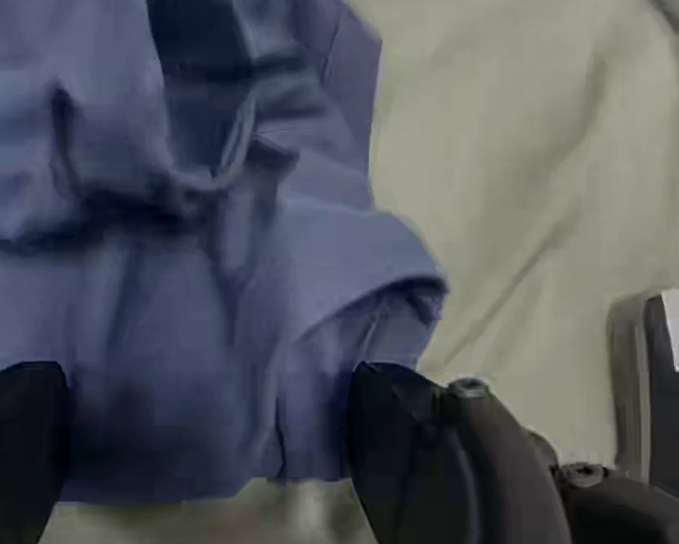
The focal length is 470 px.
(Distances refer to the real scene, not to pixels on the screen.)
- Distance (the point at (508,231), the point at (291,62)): 0.110 m
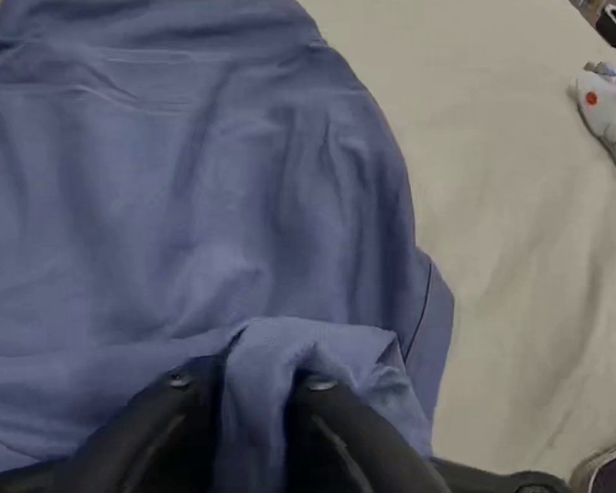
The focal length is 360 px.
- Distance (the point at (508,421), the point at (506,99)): 0.217 m
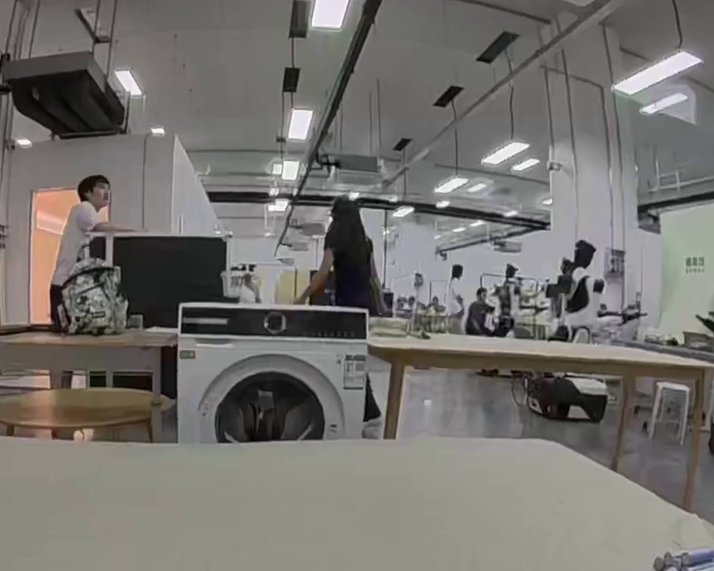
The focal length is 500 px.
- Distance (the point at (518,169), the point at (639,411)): 5.264 m
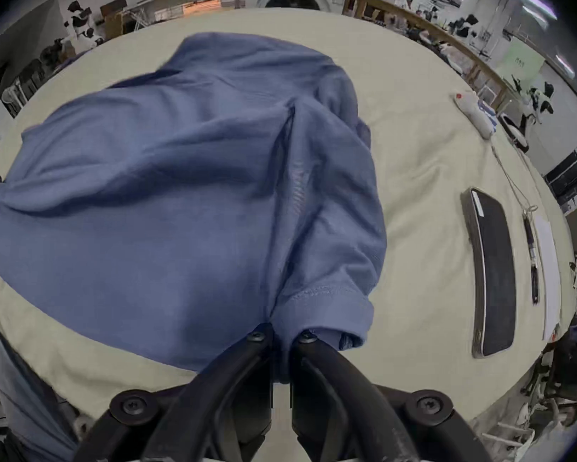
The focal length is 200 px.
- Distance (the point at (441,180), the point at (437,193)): 0.022 m
